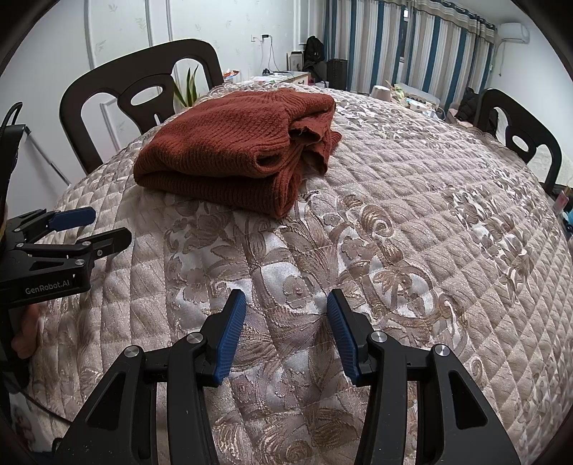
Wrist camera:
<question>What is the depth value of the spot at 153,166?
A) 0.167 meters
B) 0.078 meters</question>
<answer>A</answer>
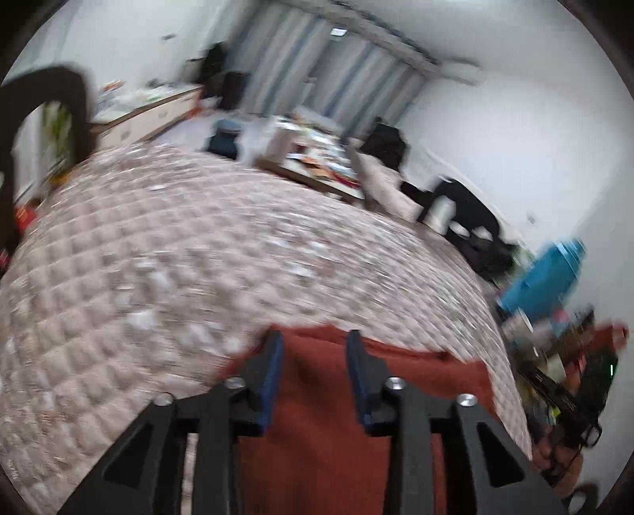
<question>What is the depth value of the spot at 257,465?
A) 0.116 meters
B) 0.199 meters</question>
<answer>A</answer>
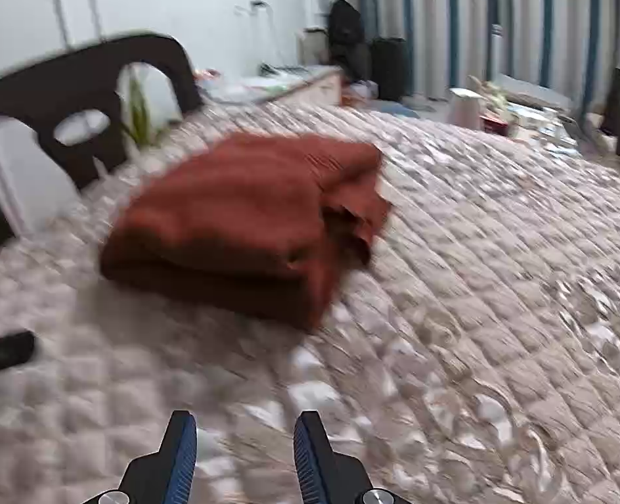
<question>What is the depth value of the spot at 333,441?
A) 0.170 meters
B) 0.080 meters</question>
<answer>A</answer>
